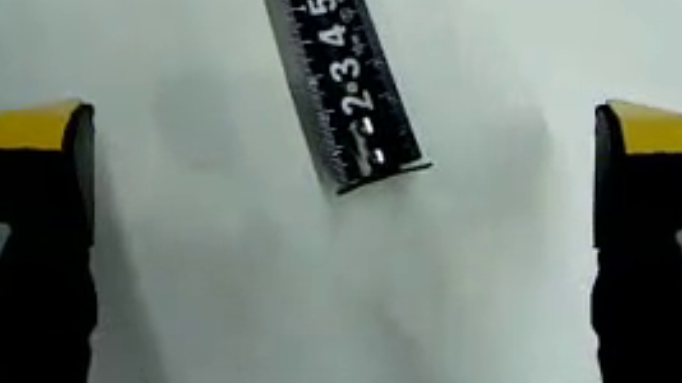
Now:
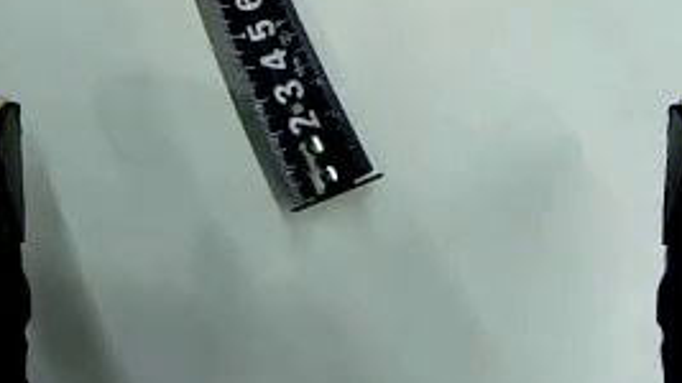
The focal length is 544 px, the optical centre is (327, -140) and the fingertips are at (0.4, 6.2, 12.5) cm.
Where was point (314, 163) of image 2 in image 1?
[363, 145]
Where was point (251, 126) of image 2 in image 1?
[303, 103]
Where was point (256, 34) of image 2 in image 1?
[317, 8]
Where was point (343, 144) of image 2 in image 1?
[394, 128]
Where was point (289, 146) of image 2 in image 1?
[340, 126]
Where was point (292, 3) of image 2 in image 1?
out of view
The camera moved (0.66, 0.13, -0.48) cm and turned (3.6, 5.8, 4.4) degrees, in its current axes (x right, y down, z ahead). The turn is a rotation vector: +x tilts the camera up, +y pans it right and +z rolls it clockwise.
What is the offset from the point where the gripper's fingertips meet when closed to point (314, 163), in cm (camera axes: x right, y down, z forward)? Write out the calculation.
Match in image 1: (363, 145)
Lens distortion: too large to triangulate
Depth ≈ 12.9 cm
Right of the camera ≈ -0.3 cm
Down from the camera ≈ 8.1 cm
Offset = (right, down, depth) - fingertips = (-0.3, 8.1, 12.9) - (0.4, 6.2, 12.5) = (-0.7, 1.9, 0.4) cm
Between the fingers? no
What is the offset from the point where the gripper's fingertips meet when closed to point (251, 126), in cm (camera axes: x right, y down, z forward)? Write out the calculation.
Match in image 1: (303, 103)
Lens distortion: too large to triangulate
Depth ≈ 14.9 cm
Right of the camera ≈ -2.3 cm
Down from the camera ≈ 8.0 cm
Offset = (right, down, depth) - fingertips = (-2.3, 8.0, 14.9) - (0.4, 6.2, 12.5) = (-2.7, 1.8, 2.4) cm
Between the fingers? no
